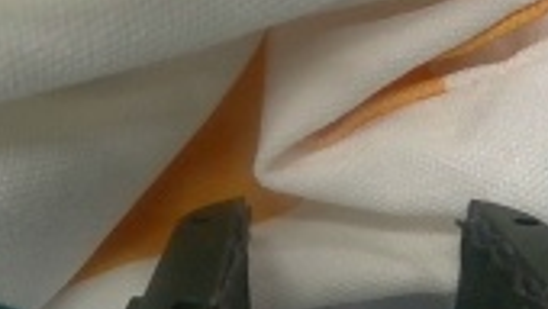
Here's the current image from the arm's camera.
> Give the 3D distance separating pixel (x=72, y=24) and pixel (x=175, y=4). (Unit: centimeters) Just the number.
1
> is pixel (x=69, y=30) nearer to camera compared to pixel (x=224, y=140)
yes
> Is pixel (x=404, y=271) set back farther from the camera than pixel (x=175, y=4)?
yes
